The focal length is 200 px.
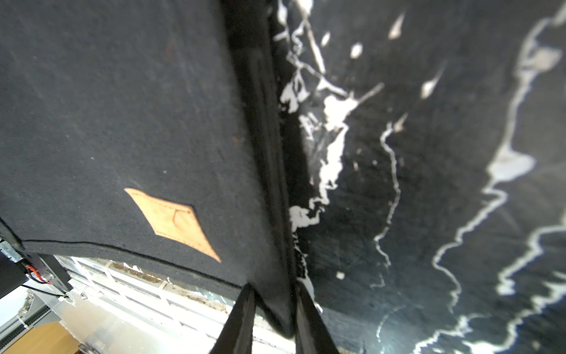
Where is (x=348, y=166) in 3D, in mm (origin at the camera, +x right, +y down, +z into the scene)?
(23, -4, 60)

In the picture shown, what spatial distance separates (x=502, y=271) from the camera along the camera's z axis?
57mm

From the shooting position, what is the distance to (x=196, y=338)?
0.608 ft

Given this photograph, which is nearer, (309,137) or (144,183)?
(309,137)

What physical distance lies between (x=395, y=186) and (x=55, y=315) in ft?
2.763

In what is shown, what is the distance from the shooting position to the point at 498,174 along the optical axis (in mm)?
48

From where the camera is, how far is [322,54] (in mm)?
50

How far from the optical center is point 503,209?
0.165 feet

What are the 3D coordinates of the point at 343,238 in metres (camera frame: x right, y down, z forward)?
(0.025, 0.020, 0.073)

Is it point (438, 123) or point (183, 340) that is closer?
point (438, 123)

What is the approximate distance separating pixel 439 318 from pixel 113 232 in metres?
0.181

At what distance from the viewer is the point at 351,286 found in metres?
0.082

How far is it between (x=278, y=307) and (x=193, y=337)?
15.1 centimetres

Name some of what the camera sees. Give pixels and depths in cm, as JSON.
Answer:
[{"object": "cloth", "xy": [122, 107], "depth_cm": 6.4}]

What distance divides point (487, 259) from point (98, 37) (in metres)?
0.125

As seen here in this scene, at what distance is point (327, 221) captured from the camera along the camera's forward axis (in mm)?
72

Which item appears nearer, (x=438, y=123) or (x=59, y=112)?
(x=438, y=123)

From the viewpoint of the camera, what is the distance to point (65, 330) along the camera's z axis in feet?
2.124
